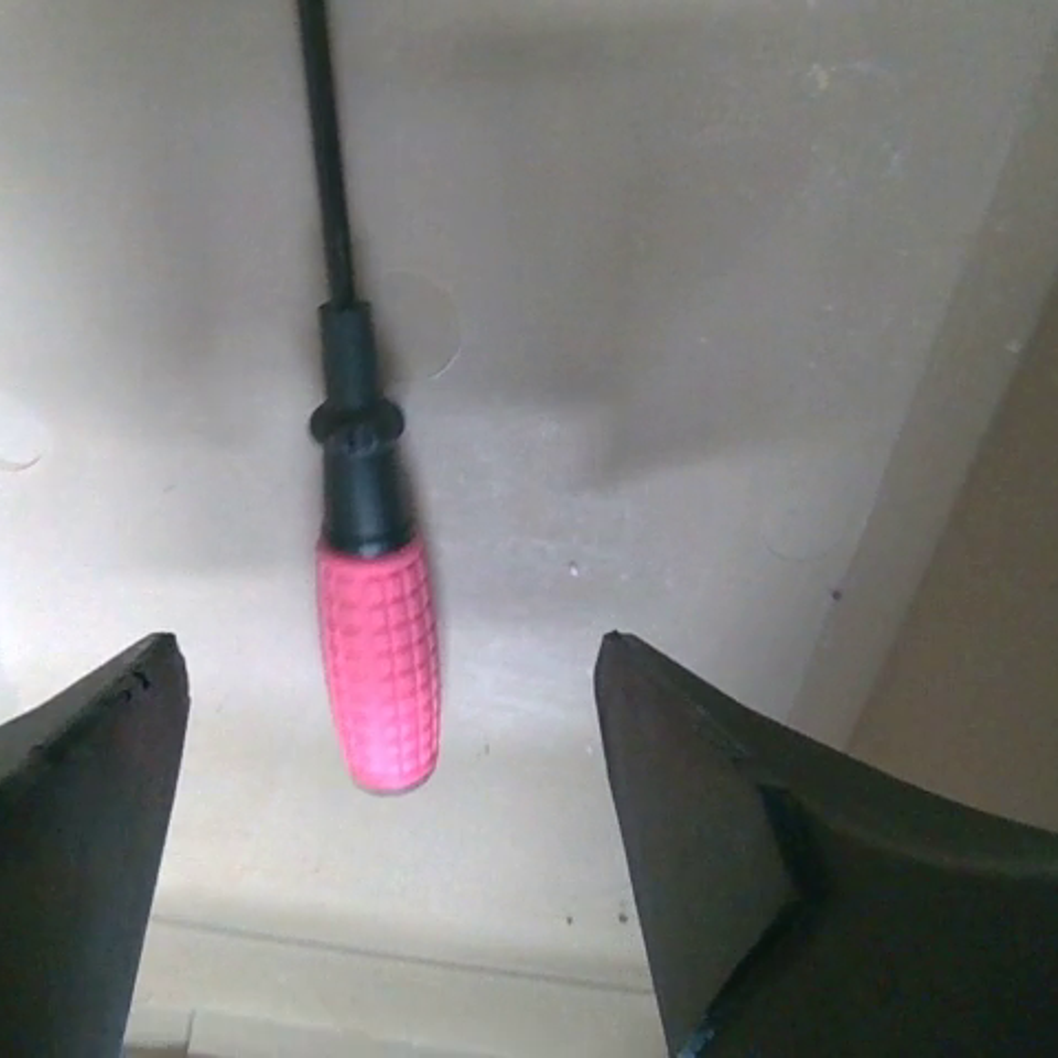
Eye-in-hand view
### Of left or right, which half of the picture contains the thin shaft?
left

### If a banner gradually covered the image from the bottom up, which of the red handle or the thin shaft would be hidden first?
the red handle

### Would it be wrong to say the thin shaft is in the left half of the picture?
no

